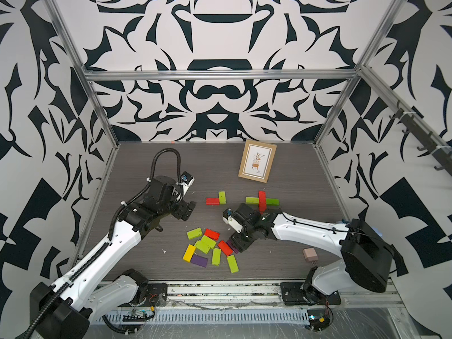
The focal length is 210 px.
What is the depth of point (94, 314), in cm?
46.8
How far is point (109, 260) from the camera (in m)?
0.45
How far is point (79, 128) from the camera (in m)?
0.94
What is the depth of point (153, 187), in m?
0.57
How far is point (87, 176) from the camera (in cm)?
100.3
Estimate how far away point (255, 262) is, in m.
0.83
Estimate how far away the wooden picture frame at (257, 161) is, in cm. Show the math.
Actual size: about 18.8 cm
Endpoints: (253, 180), (261, 142)
Size in the image = sqrt((261 - 253)^2 + (180 - 142)^2) = 39 px
Depth = focal length * actual size / size in the image = 210 * 18.8 / 39 = 101.2 cm
